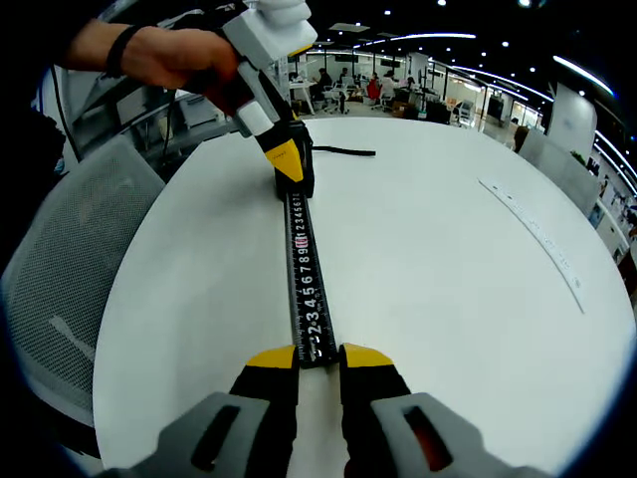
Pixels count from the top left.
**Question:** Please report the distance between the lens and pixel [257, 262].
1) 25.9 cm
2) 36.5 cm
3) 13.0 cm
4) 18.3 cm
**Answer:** 4)

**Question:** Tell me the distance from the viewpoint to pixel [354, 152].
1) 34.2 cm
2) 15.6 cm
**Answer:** 1)

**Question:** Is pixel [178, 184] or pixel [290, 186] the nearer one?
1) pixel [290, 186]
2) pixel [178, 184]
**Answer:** 1)

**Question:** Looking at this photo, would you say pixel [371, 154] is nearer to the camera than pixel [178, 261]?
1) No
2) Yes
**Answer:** 1)

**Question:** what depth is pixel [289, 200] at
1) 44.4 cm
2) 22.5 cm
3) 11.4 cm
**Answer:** 2)

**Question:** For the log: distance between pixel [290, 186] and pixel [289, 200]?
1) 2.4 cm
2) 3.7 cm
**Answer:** 1)

